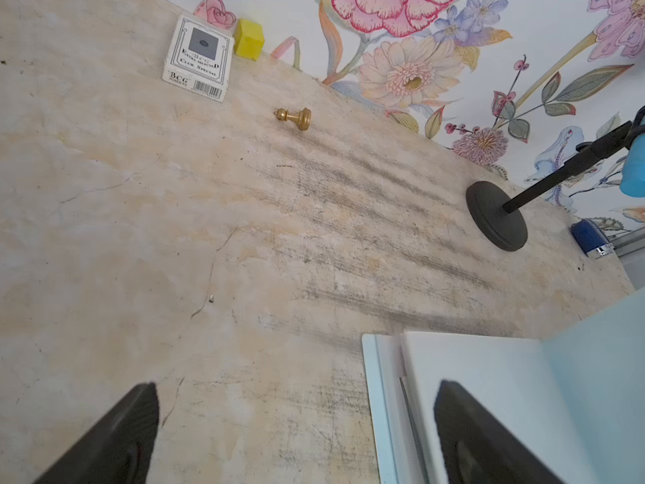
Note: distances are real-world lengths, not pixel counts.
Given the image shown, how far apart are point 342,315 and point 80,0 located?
0.397 m

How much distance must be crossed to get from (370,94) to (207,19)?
0.790ft

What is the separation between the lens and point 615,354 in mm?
335

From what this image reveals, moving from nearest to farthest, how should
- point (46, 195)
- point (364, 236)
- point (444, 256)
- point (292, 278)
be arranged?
point (46, 195), point (292, 278), point (364, 236), point (444, 256)

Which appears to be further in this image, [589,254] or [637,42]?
[589,254]

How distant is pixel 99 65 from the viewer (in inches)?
11.45

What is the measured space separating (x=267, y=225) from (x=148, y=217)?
0.337 feet

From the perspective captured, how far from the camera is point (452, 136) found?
1.808 feet

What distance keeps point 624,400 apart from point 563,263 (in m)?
0.318

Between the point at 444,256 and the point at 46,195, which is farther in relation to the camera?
the point at 444,256

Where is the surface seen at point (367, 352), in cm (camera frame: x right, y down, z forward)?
(3.9, 9.0, 31.0)

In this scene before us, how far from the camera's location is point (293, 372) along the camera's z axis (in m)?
0.268

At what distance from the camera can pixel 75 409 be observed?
0.190m

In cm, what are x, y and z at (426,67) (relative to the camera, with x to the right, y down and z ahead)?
(14.0, -22.3, 45.0)

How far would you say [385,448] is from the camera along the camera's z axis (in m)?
0.281

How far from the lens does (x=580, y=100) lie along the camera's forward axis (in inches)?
19.52

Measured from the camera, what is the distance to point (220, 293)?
0.263m

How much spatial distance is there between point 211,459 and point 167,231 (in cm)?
15.3

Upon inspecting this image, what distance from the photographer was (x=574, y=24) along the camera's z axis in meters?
0.408

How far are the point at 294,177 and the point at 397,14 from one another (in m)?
0.230

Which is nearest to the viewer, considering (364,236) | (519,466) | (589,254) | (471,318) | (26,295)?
(519,466)

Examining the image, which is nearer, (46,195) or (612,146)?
(46,195)

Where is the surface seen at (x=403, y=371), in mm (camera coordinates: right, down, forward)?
(73, 109, 321)
